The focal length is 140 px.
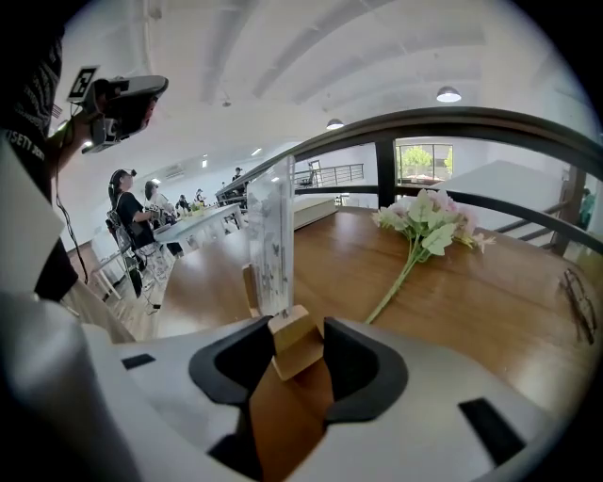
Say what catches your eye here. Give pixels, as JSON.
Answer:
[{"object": "card stand", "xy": [272, 236]}]

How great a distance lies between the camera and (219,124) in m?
2.901

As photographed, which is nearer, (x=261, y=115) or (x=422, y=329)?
(x=422, y=329)

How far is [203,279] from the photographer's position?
0.278 metres

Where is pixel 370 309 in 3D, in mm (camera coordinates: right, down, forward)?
(73, 69, 134)

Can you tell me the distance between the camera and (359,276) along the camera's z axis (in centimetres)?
18.2

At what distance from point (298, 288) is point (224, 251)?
0.309m

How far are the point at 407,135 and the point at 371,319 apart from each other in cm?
45.9

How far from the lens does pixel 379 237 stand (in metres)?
0.258

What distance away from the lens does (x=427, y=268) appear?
0.506 ft

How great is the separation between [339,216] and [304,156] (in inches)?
15.28

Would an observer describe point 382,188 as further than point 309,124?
No

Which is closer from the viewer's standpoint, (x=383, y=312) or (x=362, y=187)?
(x=383, y=312)

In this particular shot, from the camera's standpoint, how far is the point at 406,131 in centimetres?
26.9

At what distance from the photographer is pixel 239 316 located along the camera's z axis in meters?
0.170

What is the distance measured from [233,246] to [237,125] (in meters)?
4.665

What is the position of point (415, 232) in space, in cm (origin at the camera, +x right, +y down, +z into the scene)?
(18.8, -2.1, 19.9)

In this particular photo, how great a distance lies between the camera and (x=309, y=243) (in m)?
0.301
